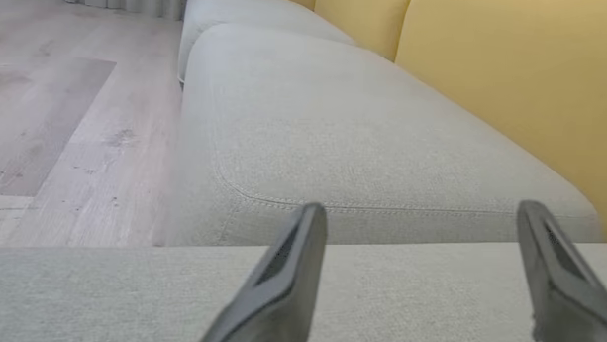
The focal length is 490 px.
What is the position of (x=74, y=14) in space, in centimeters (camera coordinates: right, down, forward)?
(-122.5, -85.9, 297.8)

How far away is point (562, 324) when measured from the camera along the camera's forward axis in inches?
2.84

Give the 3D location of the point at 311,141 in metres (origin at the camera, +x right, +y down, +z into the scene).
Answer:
(0.011, -0.036, 0.604)

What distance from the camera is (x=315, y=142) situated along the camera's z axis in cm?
60.5

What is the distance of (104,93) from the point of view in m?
1.779

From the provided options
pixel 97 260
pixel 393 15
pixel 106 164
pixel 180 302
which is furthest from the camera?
pixel 393 15

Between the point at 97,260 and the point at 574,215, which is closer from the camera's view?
the point at 97,260

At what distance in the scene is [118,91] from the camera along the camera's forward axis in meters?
1.826

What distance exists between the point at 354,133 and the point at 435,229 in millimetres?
179

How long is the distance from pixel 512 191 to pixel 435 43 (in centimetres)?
82.1

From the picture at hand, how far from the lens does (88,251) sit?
1.113 ft

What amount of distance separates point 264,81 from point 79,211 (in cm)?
50.4

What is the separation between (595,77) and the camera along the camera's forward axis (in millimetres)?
723

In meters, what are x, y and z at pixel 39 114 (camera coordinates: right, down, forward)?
(-0.713, -0.156, 1.516)

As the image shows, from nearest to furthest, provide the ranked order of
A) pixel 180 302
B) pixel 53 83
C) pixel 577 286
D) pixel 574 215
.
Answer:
1. pixel 577 286
2. pixel 180 302
3. pixel 574 215
4. pixel 53 83

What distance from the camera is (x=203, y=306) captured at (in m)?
0.276

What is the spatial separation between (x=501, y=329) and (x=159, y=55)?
94.19 inches

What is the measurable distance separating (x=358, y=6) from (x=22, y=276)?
1.807 m

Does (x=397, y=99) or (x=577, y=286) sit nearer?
(x=577, y=286)

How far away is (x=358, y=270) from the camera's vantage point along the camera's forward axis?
332mm

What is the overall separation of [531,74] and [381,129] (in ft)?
1.367

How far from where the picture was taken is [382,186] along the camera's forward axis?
54.8 cm

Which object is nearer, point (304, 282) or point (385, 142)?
point (304, 282)
